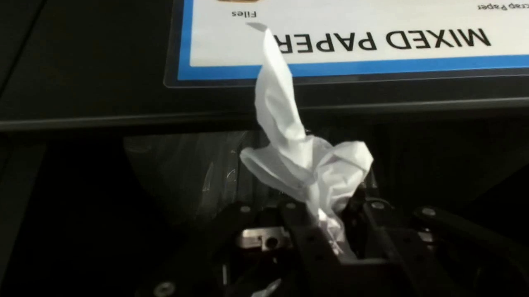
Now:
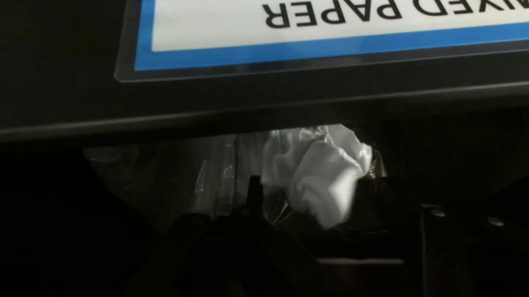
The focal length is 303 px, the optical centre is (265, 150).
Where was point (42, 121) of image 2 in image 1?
[111, 113]
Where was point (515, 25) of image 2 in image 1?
[461, 59]
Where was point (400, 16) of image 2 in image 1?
[375, 48]
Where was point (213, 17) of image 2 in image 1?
[235, 43]
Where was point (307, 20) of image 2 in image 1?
[306, 48]
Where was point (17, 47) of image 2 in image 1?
[90, 59]
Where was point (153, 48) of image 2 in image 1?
[191, 64]
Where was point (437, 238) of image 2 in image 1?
on the gripper
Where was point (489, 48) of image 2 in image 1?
[441, 74]
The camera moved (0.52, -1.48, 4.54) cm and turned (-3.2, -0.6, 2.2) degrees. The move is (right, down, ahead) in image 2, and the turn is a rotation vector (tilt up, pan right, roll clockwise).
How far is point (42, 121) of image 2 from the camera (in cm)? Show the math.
In image 1: (111, 113)
Lens distortion: small
Without the rotation = (111, 113) rotated by (3.2, 0.6, -2.2) degrees = (112, 102)
Parallax in x = 112 - 42 = 70 px
Pixels from centre = 112 - 265 = -153 px
Depth = (focal length * move right - pixels from centre * move ahead) / parallax = (303 * 0.52 - (-153) * 4.54) / 70 = (157.56 - (-694.62)) / 70 = 852.18 / 70 = 12.2 cm
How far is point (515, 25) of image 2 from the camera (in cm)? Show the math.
In image 1: (461, 59)
Lens distortion: small
Without the rotation = (461, 59) rotated by (3.2, 0.6, -2.2) degrees = (465, 32)
Parallax in x = 465 - 515 = -50 px
Pixels from centre = 465 - 265 = 200 px
Depth = (focal length * move right - pixels from centre * move ahead) / parallax = (303 * 0.52 - 200 * 4.54) / (-50) = (157.56 - 908) / (-50) = -750.44 / (-50) = 15.0 cm
